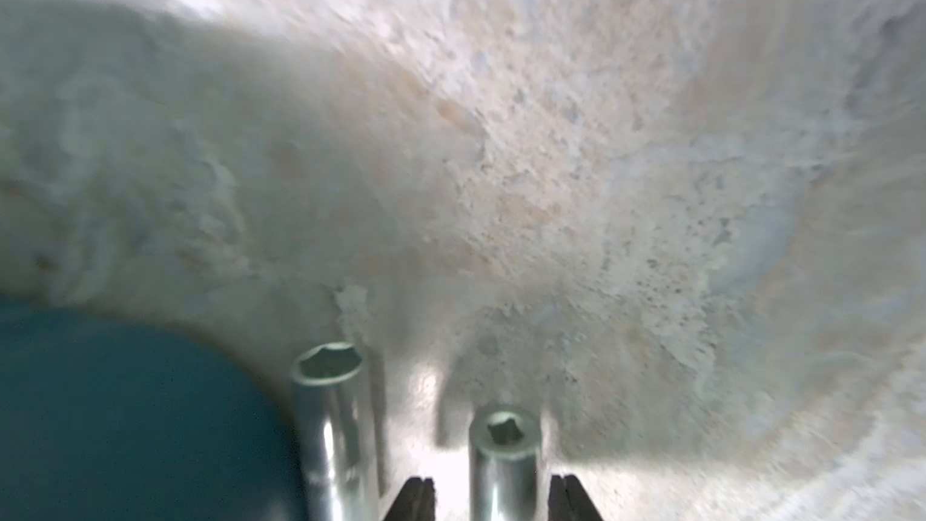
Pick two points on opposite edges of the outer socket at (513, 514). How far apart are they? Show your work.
Real size ≈ 1.5 cm
Edge pixels: (470, 514), (537, 514)
Size in pixels = 537 - 470 = 67 px
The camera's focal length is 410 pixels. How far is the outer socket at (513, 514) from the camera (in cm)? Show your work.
Distance = focal length × real size / size in pixels = 410 × 1.5 / 67 = 9.2 cm
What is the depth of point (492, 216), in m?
0.085
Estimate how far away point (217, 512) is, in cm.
7.9
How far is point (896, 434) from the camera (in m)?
0.093
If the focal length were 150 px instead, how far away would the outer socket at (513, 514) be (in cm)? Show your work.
Distance = focal length × real size / size in pixels = 150 × 1.5 / 67 = 3.4 cm
